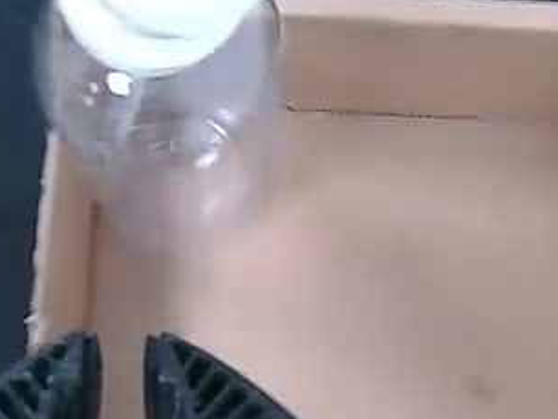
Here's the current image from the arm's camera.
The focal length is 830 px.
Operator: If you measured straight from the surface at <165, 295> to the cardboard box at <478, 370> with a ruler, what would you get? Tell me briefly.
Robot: Looks like 8.0 centimetres.
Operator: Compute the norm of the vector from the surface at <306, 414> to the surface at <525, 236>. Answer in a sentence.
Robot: It's about 7.1 centimetres.
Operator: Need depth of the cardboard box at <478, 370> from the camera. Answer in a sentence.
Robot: That's 21.4 centimetres.
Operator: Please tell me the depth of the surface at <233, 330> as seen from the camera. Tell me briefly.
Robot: Approximately 21.0 centimetres.
